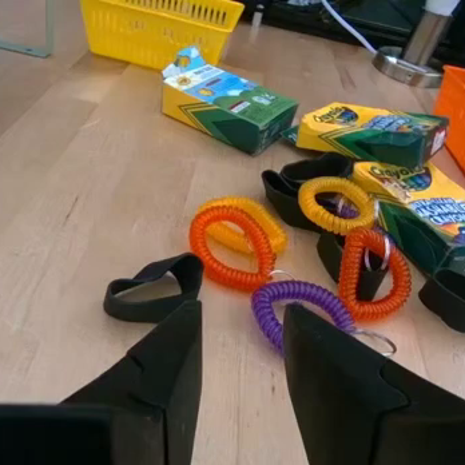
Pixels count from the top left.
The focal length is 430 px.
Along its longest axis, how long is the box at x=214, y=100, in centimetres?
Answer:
13.3
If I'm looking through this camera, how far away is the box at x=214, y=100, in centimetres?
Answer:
41.0
